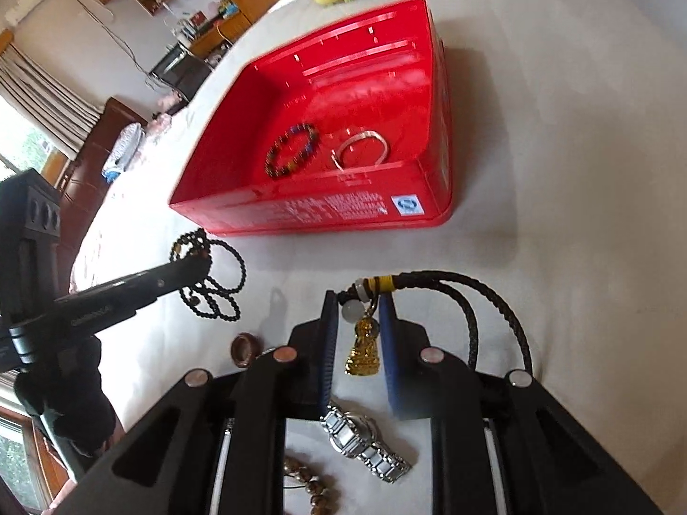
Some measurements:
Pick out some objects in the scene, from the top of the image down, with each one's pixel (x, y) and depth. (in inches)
colorful bead bracelet: [274, 172]; 11.1 in
brown ring: [245, 347]; 8.1 in
silver wristwatch: [352, 435]; 5.4 in

